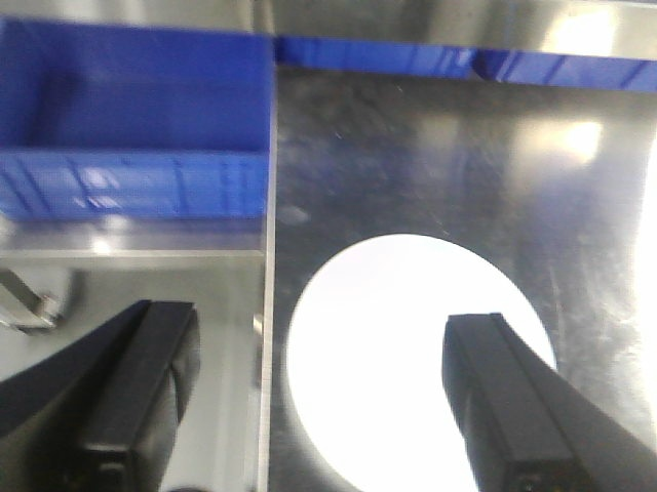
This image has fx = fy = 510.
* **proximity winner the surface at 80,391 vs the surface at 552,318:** The surface at 80,391
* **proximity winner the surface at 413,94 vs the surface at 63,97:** The surface at 413,94
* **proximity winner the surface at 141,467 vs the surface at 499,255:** The surface at 141,467
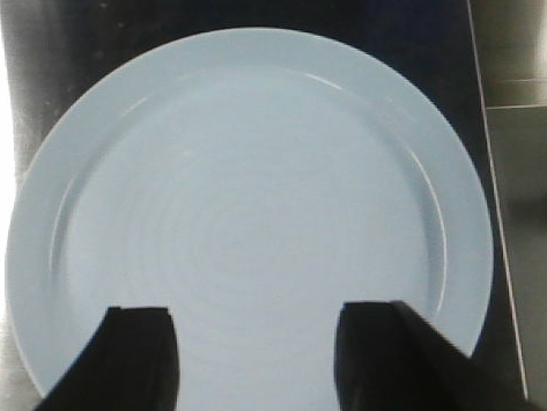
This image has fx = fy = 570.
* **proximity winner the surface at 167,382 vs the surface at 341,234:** The surface at 167,382
